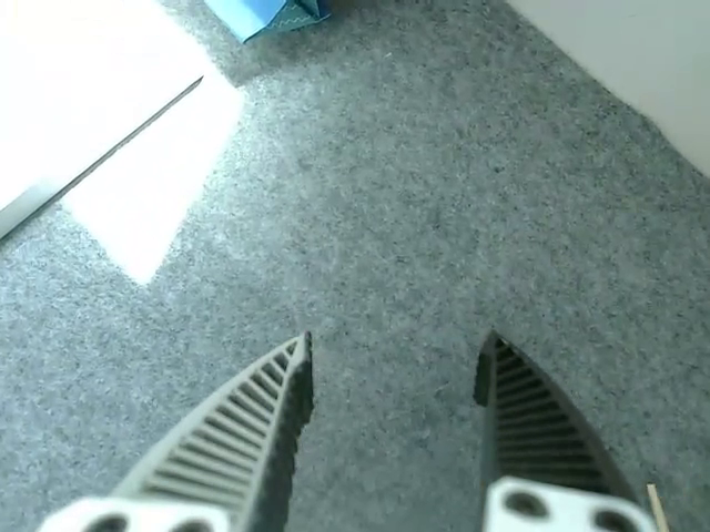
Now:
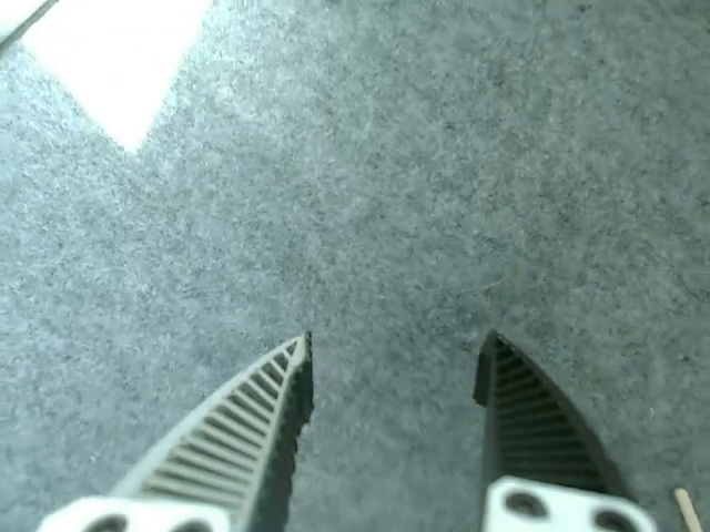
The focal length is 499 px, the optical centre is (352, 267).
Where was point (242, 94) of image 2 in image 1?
[233, 239]
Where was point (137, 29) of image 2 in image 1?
[152, 192]
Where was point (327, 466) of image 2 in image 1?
out of view
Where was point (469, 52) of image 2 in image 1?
[411, 204]
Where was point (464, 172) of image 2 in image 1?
[412, 295]
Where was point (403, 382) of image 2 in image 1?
[368, 478]
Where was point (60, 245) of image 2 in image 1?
[77, 364]
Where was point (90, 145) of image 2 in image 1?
[109, 282]
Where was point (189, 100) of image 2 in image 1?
[191, 244]
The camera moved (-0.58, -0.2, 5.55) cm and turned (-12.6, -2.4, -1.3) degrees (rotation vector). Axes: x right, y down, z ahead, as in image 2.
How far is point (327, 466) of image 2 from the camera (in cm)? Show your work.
In image 1: out of view, so can't triangulate
Depth by eye ≈ 23.6 cm
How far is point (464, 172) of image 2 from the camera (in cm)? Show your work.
In image 1: (412, 295)
Lens distortion: small
Without the rotation = (412, 295) rotated by (12.6, 2.4, 1.3) degrees = (435, 186)
Shift in x = 435 - 464 = -29 px
Pixels from centre = 435 - 352 = 83 px
Depth = (focal length × move right - pixels from centre × move ahead) / shift = (499 × (-0.58) - 83 × 5.55) / (-29) = (-289.42 - 460.65) / (-29) = -750.07 / (-29) = 25.9 cm
